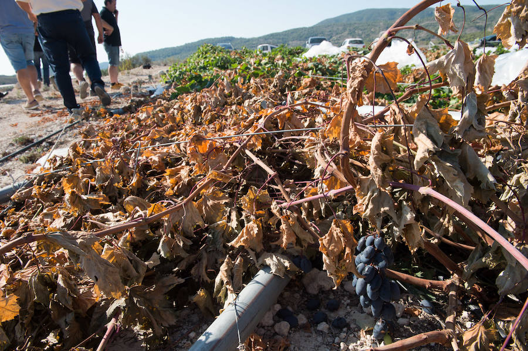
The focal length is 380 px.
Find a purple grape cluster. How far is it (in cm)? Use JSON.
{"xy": [375, 282], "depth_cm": 76.8}
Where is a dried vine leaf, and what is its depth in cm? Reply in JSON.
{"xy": [339, 251], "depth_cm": 78.5}
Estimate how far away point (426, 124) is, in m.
0.740
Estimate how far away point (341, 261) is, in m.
0.787
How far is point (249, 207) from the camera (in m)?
0.921
